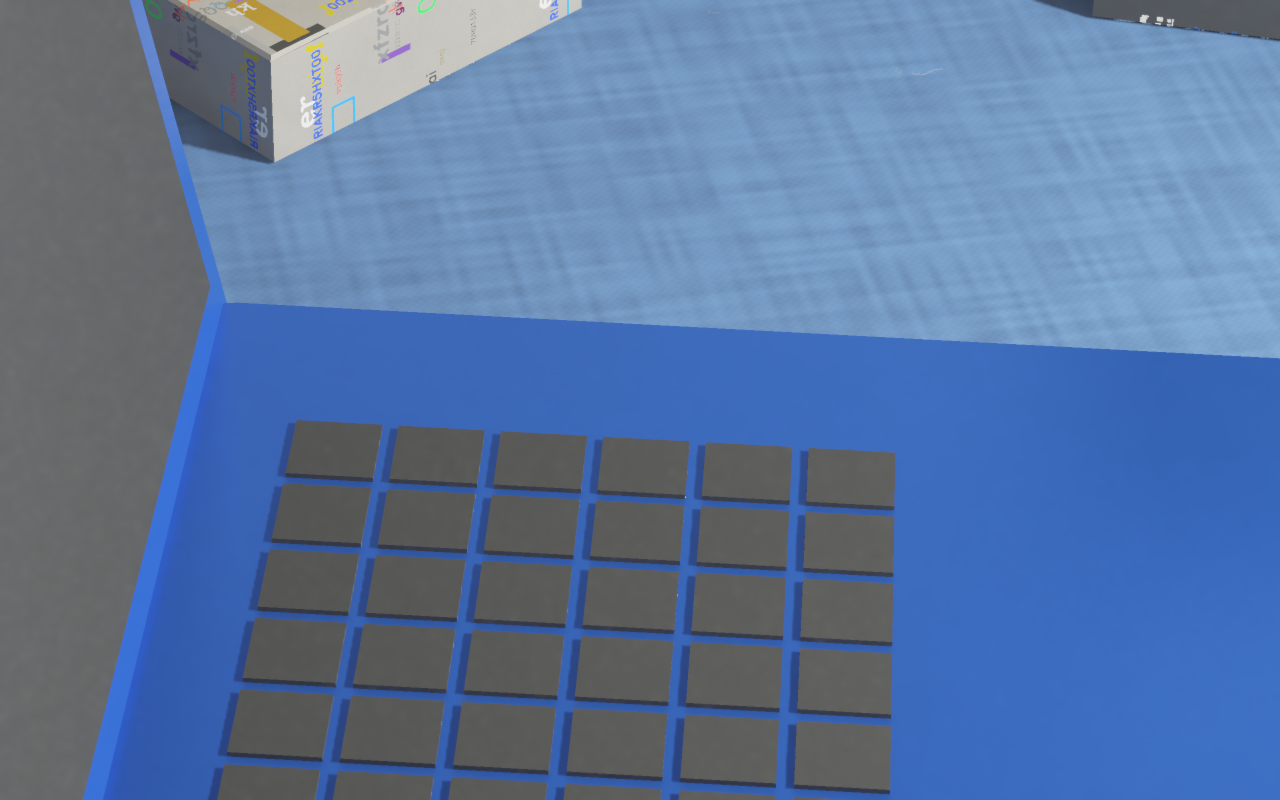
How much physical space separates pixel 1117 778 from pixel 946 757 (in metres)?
0.029

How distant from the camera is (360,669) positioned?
700mm

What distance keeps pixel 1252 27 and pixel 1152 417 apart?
15.9 cm

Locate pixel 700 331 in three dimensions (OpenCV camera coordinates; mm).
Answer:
(12, -13, 783)

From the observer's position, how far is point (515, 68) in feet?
2.882

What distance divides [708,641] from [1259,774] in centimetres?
9.8

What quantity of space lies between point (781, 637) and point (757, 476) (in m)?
0.045

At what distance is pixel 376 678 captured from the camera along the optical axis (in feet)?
2.291

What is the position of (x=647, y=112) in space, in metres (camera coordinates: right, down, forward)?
(0.002, -0.061, 0.866)

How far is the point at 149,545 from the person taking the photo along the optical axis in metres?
0.718

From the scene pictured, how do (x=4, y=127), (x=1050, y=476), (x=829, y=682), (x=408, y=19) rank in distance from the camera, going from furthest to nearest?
(x=408, y=19) > (x=1050, y=476) > (x=829, y=682) > (x=4, y=127)

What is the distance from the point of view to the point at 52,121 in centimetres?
68.2

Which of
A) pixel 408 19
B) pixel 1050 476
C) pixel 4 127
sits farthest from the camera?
pixel 408 19

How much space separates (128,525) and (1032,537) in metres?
0.162

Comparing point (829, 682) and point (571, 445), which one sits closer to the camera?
point (829, 682)

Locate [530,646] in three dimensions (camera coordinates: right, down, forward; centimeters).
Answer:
(-1.9, 4.3, 70.6)

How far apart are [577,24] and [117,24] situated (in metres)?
0.183

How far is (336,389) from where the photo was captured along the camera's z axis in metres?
0.765

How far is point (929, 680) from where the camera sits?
2.306 feet

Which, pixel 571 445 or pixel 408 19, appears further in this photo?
pixel 408 19

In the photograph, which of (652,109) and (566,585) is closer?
(566,585)

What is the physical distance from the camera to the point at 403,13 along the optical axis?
85.4cm

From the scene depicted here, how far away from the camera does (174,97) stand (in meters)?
0.863
